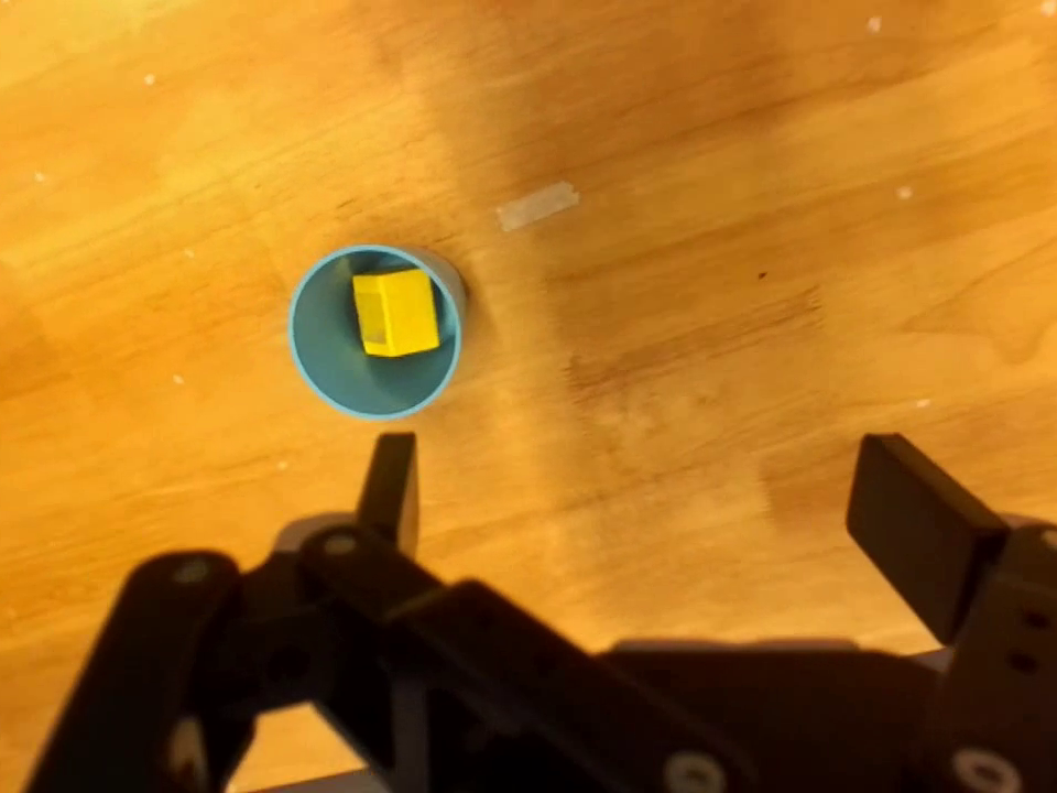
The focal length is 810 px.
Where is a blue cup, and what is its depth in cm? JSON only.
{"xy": [327, 359], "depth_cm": 40.7}
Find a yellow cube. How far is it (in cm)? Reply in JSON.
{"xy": [401, 315], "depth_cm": 42.1}
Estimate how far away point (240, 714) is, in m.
0.11
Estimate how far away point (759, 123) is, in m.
0.39
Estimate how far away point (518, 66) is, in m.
0.39
